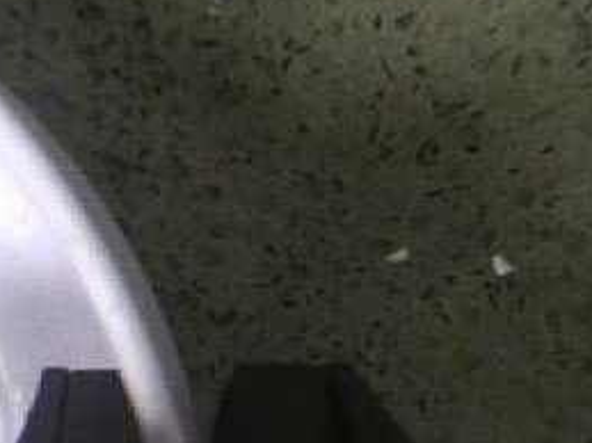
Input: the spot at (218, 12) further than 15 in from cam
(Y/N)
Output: N
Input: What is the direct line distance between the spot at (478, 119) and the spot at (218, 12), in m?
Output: 0.039 m
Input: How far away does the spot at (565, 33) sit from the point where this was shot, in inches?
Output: 6.3 in
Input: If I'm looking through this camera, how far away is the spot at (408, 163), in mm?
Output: 160 mm
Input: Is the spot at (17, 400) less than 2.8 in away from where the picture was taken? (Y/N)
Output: N
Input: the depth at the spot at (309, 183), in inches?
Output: 6.3 in
